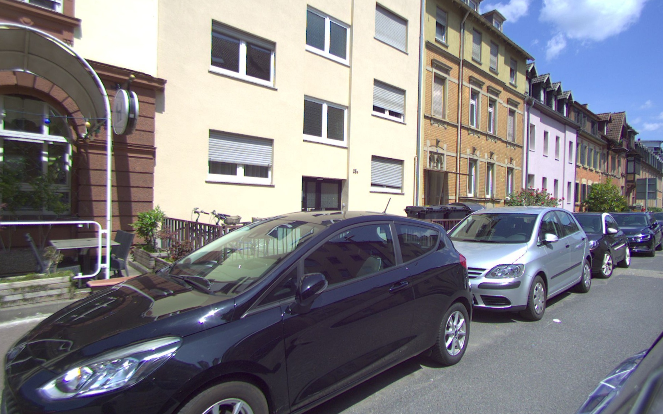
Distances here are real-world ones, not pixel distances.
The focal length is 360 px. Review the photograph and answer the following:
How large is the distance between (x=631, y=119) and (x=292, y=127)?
158 feet

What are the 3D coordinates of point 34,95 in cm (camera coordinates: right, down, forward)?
(-578, -208, 682)

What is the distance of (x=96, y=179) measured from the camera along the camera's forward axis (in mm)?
7304

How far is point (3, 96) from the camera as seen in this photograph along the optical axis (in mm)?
6557

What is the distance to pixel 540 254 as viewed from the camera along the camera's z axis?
5.14 m

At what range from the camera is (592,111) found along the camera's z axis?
32.8 metres

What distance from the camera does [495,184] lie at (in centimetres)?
1960

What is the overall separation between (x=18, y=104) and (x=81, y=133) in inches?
53.5

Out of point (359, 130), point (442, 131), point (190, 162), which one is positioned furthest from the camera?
point (442, 131)

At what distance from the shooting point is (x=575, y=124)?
2859 cm

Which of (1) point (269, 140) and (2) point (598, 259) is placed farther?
(1) point (269, 140)

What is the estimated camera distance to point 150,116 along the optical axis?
800 centimetres

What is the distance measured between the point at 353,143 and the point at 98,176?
25.4 feet

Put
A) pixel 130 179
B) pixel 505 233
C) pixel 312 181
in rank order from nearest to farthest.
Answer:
pixel 505 233
pixel 130 179
pixel 312 181

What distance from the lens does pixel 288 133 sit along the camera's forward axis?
1067 centimetres

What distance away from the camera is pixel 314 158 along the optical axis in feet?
37.6

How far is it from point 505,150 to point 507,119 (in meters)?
1.74

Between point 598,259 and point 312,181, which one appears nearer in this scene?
point 598,259

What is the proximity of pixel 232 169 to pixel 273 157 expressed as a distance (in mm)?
1238

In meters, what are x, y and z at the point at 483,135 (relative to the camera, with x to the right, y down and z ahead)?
(7.80, -3.55, 18.51)

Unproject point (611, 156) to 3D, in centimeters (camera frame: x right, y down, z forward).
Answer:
(2863, -501, 3712)

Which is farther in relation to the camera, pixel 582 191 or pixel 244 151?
pixel 582 191

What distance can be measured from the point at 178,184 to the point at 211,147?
128 centimetres
